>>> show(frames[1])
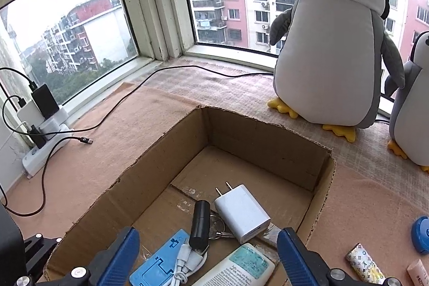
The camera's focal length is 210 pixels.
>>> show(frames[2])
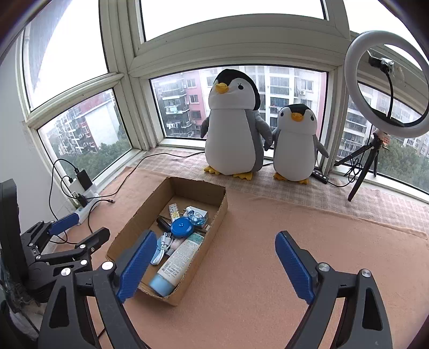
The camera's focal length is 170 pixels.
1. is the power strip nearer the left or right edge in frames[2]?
Right
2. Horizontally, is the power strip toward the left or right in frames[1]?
Left
